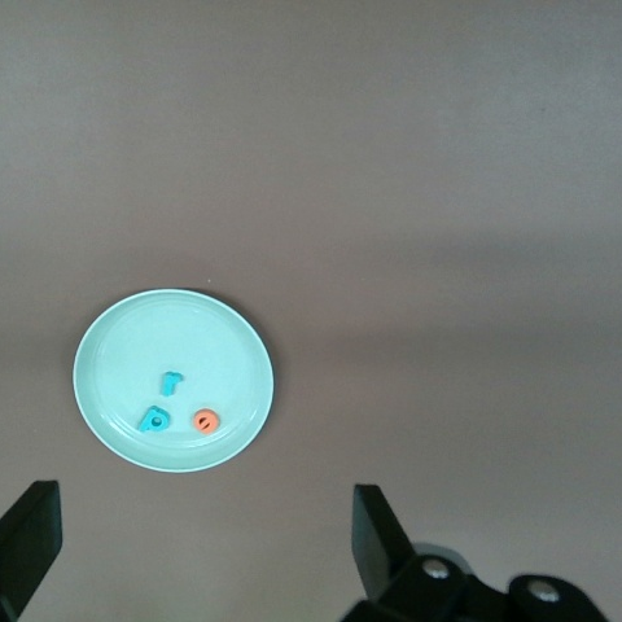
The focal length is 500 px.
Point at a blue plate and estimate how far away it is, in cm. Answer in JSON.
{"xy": [172, 369], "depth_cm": 50.8}
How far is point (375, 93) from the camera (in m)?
0.435
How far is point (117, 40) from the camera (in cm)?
42.8
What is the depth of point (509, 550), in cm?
56.7
